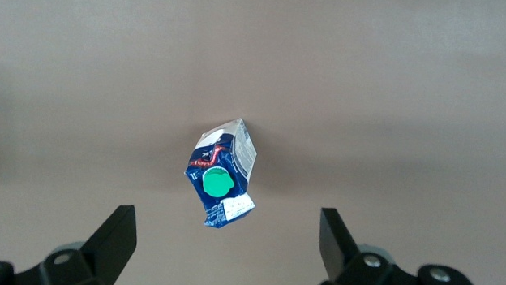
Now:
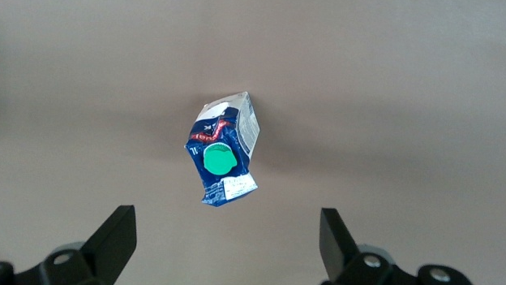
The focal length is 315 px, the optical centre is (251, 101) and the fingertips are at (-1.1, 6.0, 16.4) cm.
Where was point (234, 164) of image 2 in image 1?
[232, 185]
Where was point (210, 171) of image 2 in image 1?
[209, 194]
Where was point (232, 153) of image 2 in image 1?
[229, 175]
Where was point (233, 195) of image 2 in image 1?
[233, 215]
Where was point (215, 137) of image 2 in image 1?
[212, 162]
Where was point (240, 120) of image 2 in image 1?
[236, 145]
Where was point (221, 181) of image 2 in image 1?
[221, 203]
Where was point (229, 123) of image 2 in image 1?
[224, 147]
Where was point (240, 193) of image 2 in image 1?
[239, 213]
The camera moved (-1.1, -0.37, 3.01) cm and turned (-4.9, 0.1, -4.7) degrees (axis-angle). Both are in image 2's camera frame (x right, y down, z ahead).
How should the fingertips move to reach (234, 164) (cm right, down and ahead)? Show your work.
Match in image 1: (232, 185)
Lens distortion: small
Without the rotation = (232, 185) rotated by (4.9, -0.1, 4.7) degrees = (226, 155)
Parallax in y = 155 - 164 = -9 px, too small to triangulate
Depth: about 32.3 cm
Right of the camera = (x - centre x) * depth / focal length = (234 - 251) * 32.3 / 315 = -1.7 cm
Down from the camera = (y - centre y) * depth / focal length = (164 - 101) * 32.3 / 315 = 6.5 cm
From the fingertips = (right, down, depth) - fingertips = (-1.7, 6.5, 32.3) - (-1.1, 6.0, 16.4) = (-0.6, 0.5, 15.9) cm
Between the fingers? no
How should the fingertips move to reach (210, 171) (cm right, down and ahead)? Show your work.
Match in image 1: (209, 194)
Lens distortion: small
Without the rotation = (209, 194) rotated by (4.9, -0.1, 4.7) degrees = (203, 162)
Parallax in y = 162 - 171 = -9 px, too small to triangulate
Depth: about 32.9 cm
Right of the camera = (x - centre x) * depth / focal length = (210 - 251) * 32.9 / 315 = -4.3 cm
Down from the camera = (y - centre y) * depth / focal length = (171 - 101) * 32.9 / 315 = 7.3 cm
From the fingertips = (right, down, depth) - fingertips = (-4.3, 7.3, 32.9) - (-1.1, 6.0, 16.4) = (-3.2, 1.3, 16.5) cm
Between the fingers? no
